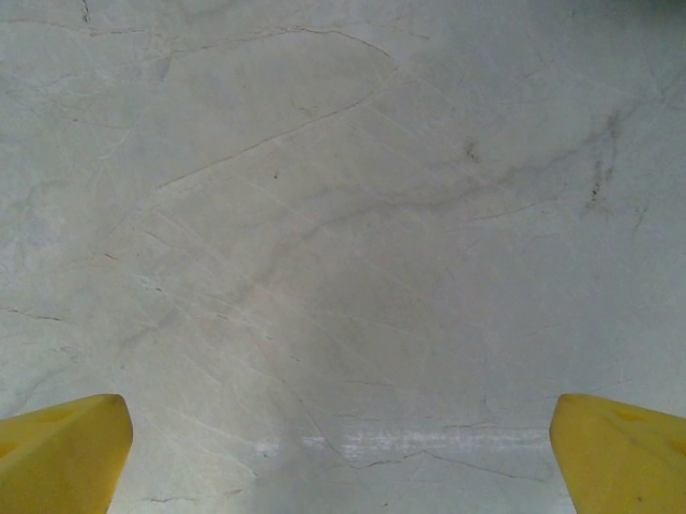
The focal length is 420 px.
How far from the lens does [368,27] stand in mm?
180

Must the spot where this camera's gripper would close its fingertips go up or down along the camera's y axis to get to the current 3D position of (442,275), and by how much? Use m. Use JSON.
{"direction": "up", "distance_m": 0.027}

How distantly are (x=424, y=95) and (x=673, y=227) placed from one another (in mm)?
126

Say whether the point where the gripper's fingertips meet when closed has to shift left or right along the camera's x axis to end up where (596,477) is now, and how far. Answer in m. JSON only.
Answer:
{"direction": "right", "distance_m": 0.049}

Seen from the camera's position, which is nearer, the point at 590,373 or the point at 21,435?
the point at 21,435

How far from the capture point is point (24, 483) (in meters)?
0.07

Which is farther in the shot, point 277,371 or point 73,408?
point 277,371

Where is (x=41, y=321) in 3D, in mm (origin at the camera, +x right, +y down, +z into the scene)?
(-141, 30, 199)

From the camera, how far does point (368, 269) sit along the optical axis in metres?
0.19

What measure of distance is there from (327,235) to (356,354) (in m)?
0.06

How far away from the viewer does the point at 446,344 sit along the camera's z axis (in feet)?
0.64

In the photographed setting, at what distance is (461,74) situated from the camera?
181mm

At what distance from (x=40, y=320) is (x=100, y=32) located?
5.35 inches

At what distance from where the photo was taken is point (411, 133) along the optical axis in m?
0.18

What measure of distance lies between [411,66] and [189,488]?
0.23 m

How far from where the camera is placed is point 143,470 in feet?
0.68

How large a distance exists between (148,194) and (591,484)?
189mm

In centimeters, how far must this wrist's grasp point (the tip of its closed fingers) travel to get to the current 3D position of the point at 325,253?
10.6

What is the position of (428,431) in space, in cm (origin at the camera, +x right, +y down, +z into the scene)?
(4.3, 8.2, 20.0)

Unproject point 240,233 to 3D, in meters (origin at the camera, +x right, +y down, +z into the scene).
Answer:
(-0.044, -0.011, 0.192)

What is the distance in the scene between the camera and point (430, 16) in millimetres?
179

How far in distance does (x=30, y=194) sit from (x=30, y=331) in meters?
0.07

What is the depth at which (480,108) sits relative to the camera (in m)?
0.18

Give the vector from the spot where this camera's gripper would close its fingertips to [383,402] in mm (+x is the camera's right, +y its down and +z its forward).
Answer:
(21, 33, 106)
